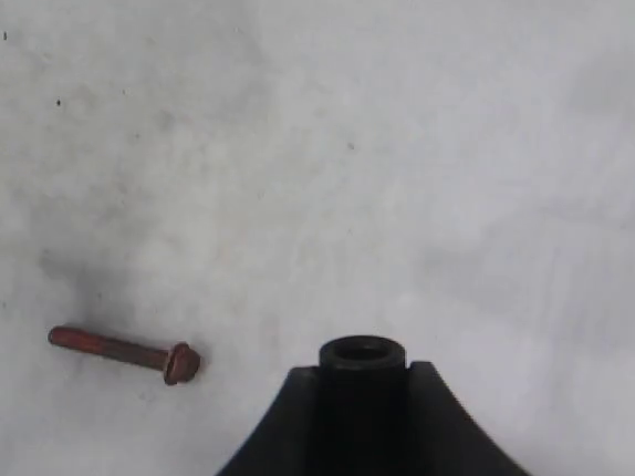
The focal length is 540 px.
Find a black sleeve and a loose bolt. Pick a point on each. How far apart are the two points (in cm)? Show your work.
Black sleeve: at (363, 441), depth ≈ 10.2 cm
Loose bolt: at (123, 351), depth ≈ 25.3 cm
Offset in the image plane ≈ 11.1 cm
Depth offset = 25.3 - 10.2 = 15.1 cm
Straight-line distance = sqrt(offset in the image plane^2 + depth offset^2) = sqrt(11.1^2 + 15.1^2) = 18.7 cm
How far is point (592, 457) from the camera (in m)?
0.239
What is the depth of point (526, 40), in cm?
24.3
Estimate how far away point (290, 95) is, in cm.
25.3
